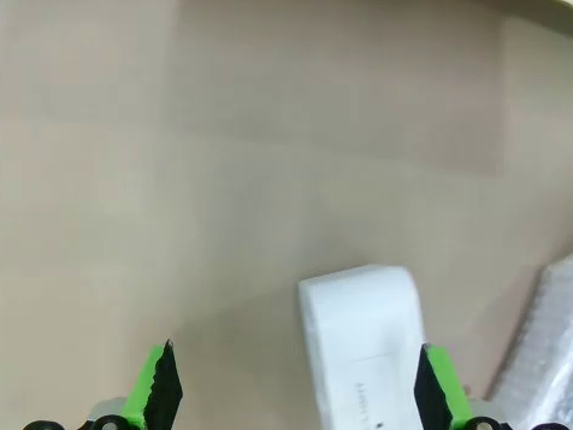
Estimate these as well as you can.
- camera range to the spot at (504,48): 11.2 in
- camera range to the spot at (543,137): 11.0 in
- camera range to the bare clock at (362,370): 7.1 in
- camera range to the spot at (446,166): 10.6 in
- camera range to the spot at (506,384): 9.6 in
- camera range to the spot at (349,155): 10.3 in
